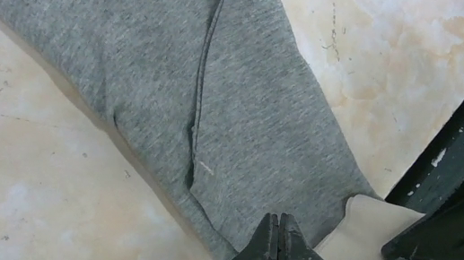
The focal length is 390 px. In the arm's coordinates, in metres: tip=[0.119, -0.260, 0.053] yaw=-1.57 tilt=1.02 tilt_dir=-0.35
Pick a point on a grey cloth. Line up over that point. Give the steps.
Grey cloth: pixel (162, 32)
Spot straight below the gripper: (237, 219)
Gap right in the image ≈ -0.037 m
Gap up in the image ≈ 0.082 m
Image right, in the arm's axes = (cos(yaw), sin(yaw)) = (cos(-1.57), sin(-1.57)) = (0.001, -1.000)
Image up, in the arm's axes = (-sin(yaw), cos(yaw)) = (1.000, 0.001)
Move = gap right × image right + gap up × image up = -0.037 × (0.001, -1.000) + 0.082 × (1.000, 0.001) = (0.082, 0.037) m
Target = tip + move = (0.119, -0.260) + (0.082, 0.037) = (0.201, -0.223) m
Distance to move = √(0.082² + 0.037²) = 0.090 m
Lined up already (within 0.02 m)? 0.090 ≥ 0.02, so no
